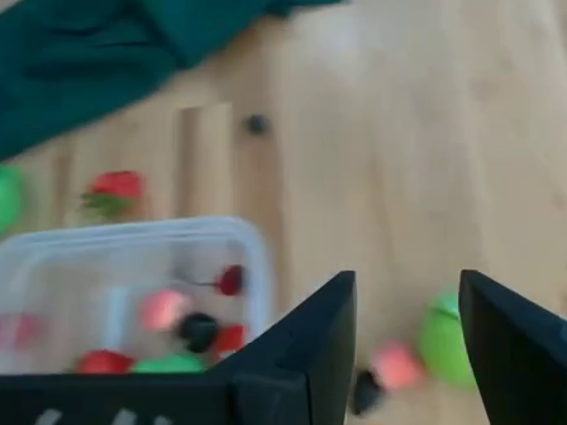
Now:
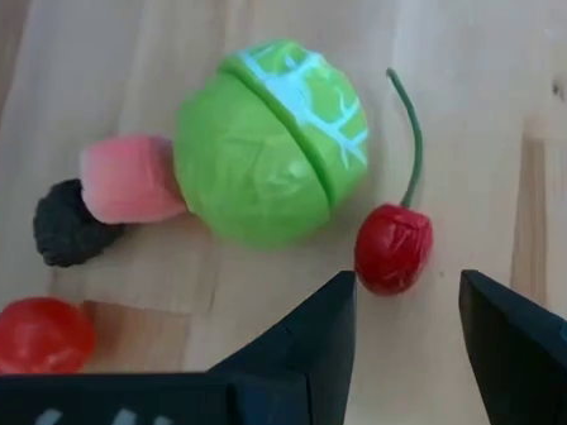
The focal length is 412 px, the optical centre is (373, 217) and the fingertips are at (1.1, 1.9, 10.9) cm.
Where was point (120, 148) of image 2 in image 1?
[395, 354]
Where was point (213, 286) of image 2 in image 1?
[437, 409]
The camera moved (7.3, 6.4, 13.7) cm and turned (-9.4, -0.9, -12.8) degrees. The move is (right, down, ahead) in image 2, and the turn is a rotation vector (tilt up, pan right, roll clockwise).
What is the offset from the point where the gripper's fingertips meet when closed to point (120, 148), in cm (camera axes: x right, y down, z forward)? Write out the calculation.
Match in image 1: (395, 354)
Lens distortion: small
Without the rotation = (395, 354) rotated by (9.4, 0.9, 12.8) degrees = (378, 285)
Parallax in x = 378 - 120 = 258 px
Pixels from centre = 378 - 373 = 5 px
Depth = (focal length * move right - pixels from centre * move ahead) / parallax = (412 * 7.3 - 5 * 13.7) / 258 = (3007.6 - 68.5) / 258 = 2939.1 / 258 = 11.4 cm
Right of the camera = (x - centre x) * depth / focal length = (120 - 373) * 11.4 / 412 = -7.0 cm
Down from the camera = (y - centre y) * depth / focal length = (148 - 217) * 11.4 / 412 = -1.9 cm
From the fingertips = (right, down, depth) - fingertips = (-7.0, -1.9, 11.4) - (1.1, 1.9, 10.9) = (-8.1, -3.8, 0.5) cm
Would the fingertips close on that exact spot? no
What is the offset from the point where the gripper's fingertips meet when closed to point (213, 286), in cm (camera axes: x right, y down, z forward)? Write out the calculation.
Match in image 1: (437, 409)
Lens distortion: small
Without the rotation = (437, 409) rotated by (9.4, 0.9, 12.8) degrees = (405, 342)
Parallax in x = 405 - 213 = 192 px
Pixels from centre = 405 - 373 = 32 px
Depth = (focal length * move right - pixels from centre * move ahead) / parallax = (412 * 7.3 - 32 * 13.7) / 192 = (3007.6 - 438.4) / 192 = 2569.2 / 192 = 13.4 cm
Right of the camera = (x - centre x) * depth / focal length = (213 - 373) * 13.4 / 412 = -5.2 cm
Down from the camera = (y - centre y) * depth / focal length = (286 - 217) * 13.4 / 412 = 2.2 cm
From the fingertips = (right, down, depth) - fingertips = (-5.2, 2.2, 13.4) - (1.1, 1.9, 10.9) = (-6.3, 0.3, 2.5) cm
Would the fingertips close on that exact spot? no
